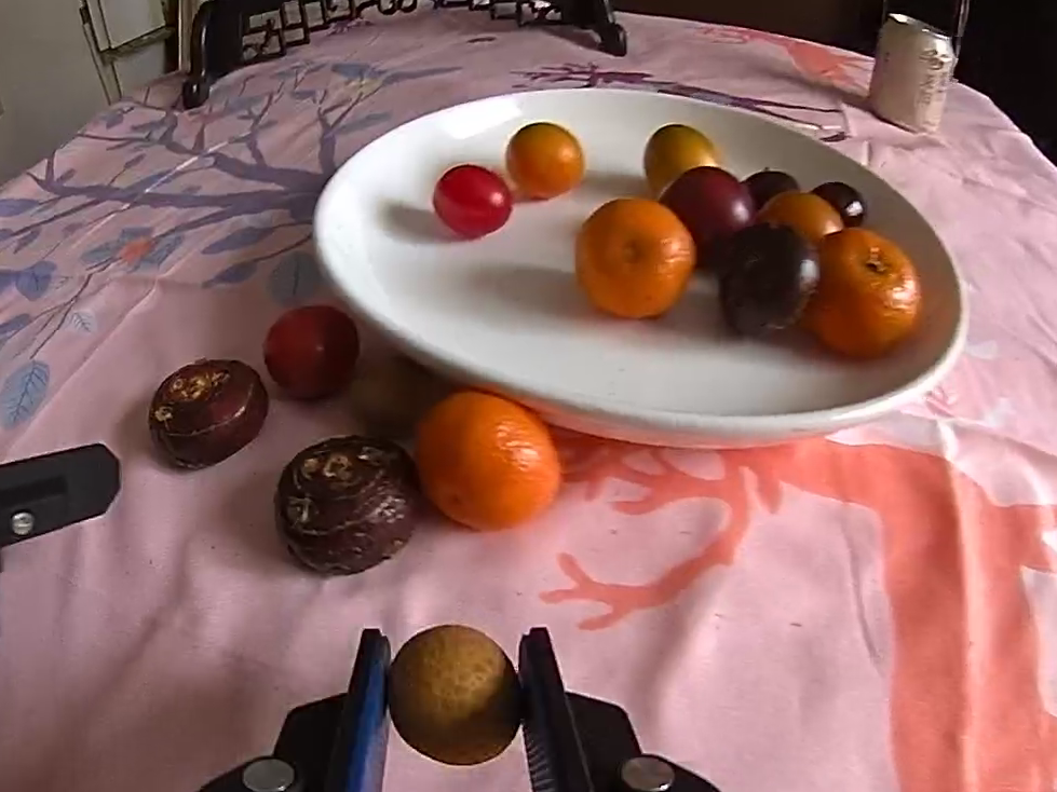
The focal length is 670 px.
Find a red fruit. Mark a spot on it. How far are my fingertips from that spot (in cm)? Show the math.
Where the fingertips would meet: pixel (465, 665), depth ≈ 12.9 cm
Red fruit: pixel (310, 349), depth ≈ 20.4 cm
Forward = object depth − fingertip depth = 20.4 − 12.9 = 7.5 cm
Right of the fingertips ≈ -4.8 cm
Down from the fingertips ≈ -7.9 cm
Straight-line distance = √(forward² + right² + down²) = √(7.5² + (-4.8)² + (-7.9)²) = 11.9 cm
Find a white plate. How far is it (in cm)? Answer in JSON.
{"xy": [469, 316], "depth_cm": 22.8}
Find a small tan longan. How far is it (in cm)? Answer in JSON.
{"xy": [454, 696], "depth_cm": 10.2}
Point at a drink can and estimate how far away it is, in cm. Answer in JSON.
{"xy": [912, 71], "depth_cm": 34.2}
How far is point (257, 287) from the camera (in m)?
0.265
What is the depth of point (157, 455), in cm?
20.8
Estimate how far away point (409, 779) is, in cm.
13.8
